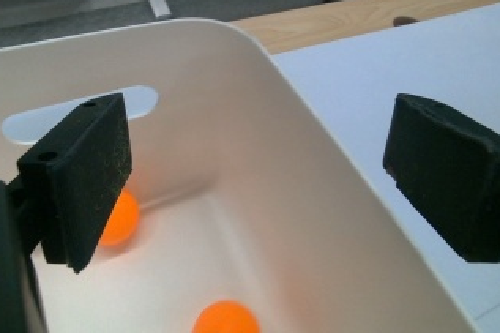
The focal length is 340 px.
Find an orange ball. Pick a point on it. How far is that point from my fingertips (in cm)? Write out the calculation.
Where the fingertips would meet: at (251, 128), depth ~ 10.8 cm
Orange ball: at (226, 318), depth ~ 22.0 cm
Forward = object depth - fingertip depth = 22.0 - 10.8 = 11.2 cm
Right of the fingertips ~ -1.1 cm
Down from the fingertips ~ 11.7 cm
Distance = sqrt(forward**2 + right**2 + down**2) = sqrt(11.2**2 + (-1.1)**2 + 11.7**2) = 16.2 cm
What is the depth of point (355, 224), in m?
0.135
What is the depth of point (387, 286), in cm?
12.6
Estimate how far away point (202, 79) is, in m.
0.196
